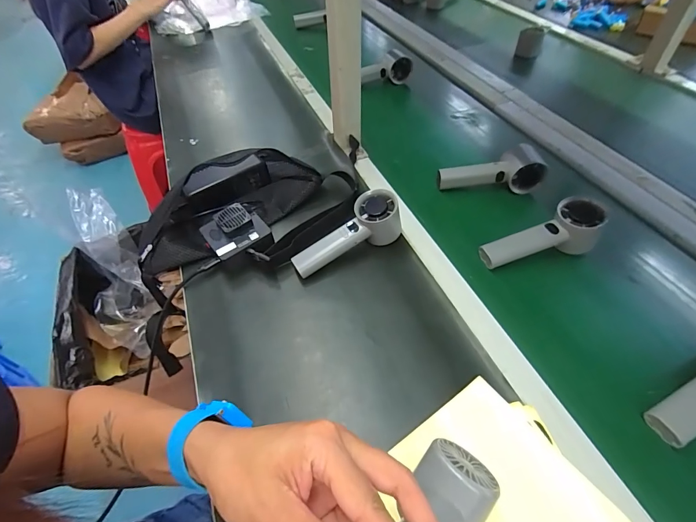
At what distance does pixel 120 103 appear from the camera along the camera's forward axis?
1.111 meters

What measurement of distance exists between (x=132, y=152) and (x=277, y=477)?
1.526 meters

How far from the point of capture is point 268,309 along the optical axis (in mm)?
452

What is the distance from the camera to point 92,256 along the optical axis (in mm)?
858

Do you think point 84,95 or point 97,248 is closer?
point 97,248

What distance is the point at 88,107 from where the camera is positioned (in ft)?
5.980

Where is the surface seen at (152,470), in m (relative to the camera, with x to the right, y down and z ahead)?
(-0.137, 0.146, 0.250)

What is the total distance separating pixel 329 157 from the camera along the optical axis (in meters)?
0.638

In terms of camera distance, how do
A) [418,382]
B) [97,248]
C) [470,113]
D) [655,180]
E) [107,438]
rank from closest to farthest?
[107,438], [418,382], [655,180], [470,113], [97,248]

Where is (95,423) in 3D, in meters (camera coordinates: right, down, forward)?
(-0.197, 0.127, 0.279)

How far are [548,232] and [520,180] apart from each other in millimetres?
130

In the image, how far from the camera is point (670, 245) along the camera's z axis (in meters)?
0.480

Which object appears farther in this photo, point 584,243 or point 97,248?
point 97,248

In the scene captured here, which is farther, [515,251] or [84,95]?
[84,95]

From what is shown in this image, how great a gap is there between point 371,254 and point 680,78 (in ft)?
2.728

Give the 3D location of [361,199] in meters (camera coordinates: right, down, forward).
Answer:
(0.017, -0.082, 0.478)

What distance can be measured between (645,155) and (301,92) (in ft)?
2.433

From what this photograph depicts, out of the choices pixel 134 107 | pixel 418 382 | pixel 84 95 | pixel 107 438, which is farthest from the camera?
pixel 84 95

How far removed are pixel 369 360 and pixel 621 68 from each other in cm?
95.1

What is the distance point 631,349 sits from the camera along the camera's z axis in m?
0.411

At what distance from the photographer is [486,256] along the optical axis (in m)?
0.467

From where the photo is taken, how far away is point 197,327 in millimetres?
440

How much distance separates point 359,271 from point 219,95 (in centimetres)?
63.5
